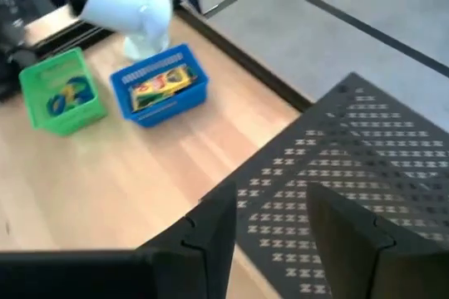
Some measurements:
[request] Tell me the width of the blue basket at (x=176, y=56) in the real world.
[reply] approx. 15 centimeters
[request] How far off is the green basket at (x=45, y=77) from whoever took this picture?
[reply] approx. 53 centimeters
